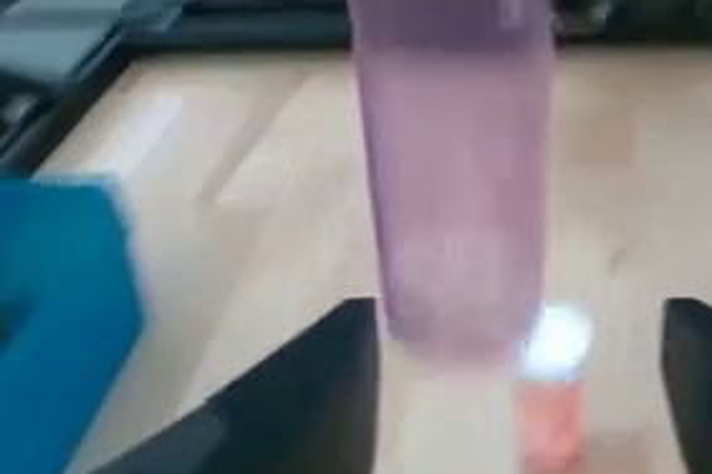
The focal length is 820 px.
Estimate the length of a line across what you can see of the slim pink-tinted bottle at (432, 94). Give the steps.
Real size: about 2.1 cm
Edges: (359, 92), (549, 98)
Size in pixels = sqrt((549 - 359)^2 + (98 - 92)^2) = 190 px
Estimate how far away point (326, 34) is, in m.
0.55
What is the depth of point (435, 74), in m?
0.09
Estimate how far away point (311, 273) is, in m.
0.39
